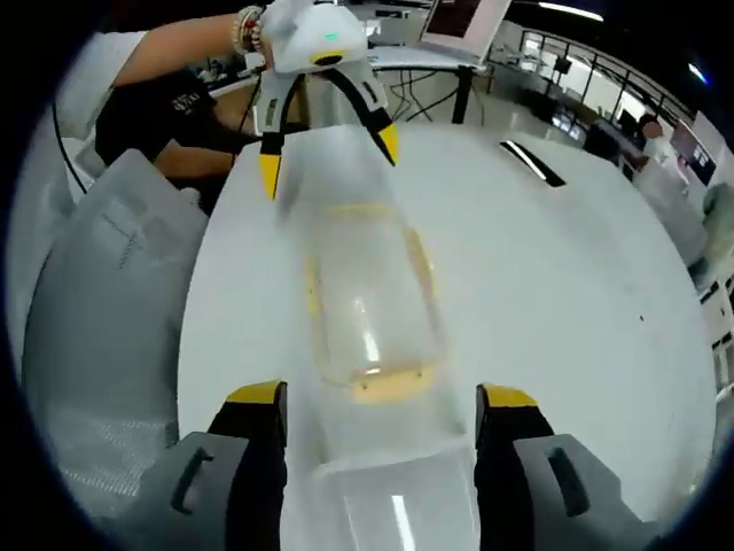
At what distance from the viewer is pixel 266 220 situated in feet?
0.879

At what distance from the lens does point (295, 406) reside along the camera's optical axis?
6.41 inches

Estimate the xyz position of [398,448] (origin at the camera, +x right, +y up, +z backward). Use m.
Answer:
(0.017, -0.124, -0.147)

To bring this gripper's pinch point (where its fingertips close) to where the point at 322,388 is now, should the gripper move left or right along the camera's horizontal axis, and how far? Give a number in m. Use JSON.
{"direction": "left", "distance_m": 0.052}

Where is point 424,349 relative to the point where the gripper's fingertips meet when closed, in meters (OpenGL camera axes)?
(0.029, -0.001, -0.061)

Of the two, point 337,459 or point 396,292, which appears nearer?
point 337,459

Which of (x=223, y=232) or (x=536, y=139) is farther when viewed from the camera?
(x=536, y=139)

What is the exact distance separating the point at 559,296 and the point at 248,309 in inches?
12.76

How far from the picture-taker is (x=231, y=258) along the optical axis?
23.9 cm

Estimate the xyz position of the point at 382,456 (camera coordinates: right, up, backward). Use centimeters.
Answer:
(0.5, -12.9, -14.4)

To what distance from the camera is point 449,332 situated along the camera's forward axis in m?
0.196

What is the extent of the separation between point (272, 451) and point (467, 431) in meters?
0.148

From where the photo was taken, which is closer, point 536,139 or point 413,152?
point 413,152

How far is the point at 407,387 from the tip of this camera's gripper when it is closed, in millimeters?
54

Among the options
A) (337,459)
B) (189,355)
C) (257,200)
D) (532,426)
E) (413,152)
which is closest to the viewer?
(532,426)

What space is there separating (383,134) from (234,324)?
0.766ft

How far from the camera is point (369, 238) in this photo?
25.0 centimetres

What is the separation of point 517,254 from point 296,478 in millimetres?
306

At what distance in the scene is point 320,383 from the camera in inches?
6.83

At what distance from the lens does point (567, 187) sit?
1.103ft

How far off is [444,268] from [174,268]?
1.060 ft

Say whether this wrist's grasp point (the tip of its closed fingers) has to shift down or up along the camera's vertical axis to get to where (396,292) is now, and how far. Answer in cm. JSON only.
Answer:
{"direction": "up", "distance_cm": 4.4}

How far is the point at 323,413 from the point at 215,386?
10.4 centimetres

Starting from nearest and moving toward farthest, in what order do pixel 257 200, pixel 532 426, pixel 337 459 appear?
pixel 532 426, pixel 337 459, pixel 257 200

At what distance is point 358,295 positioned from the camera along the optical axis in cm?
21.4

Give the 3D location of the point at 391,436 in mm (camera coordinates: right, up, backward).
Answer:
(12, -116, -152)

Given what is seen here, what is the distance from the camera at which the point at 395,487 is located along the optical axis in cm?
13.0
